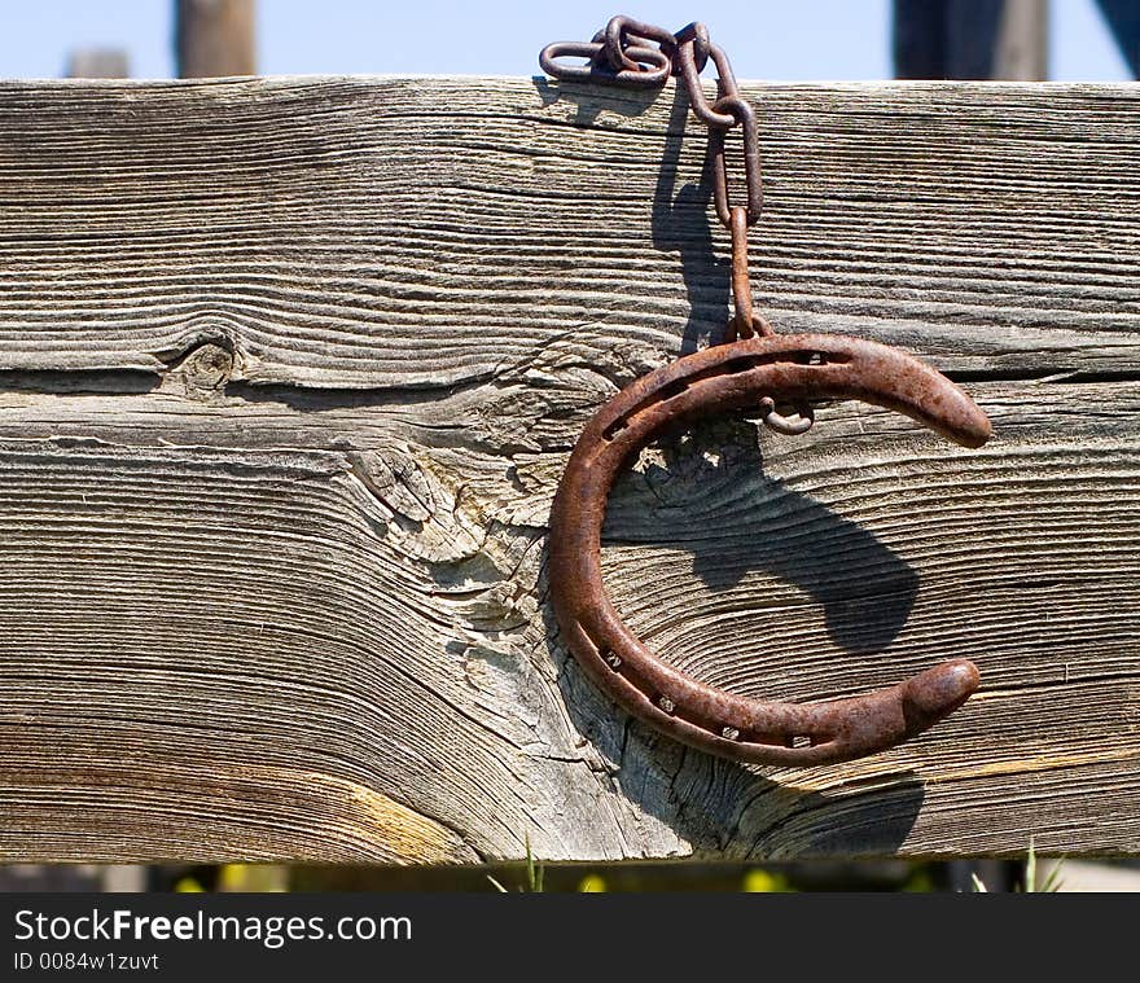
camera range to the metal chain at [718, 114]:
22.0 inches.
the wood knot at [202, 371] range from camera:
22.6 inches.
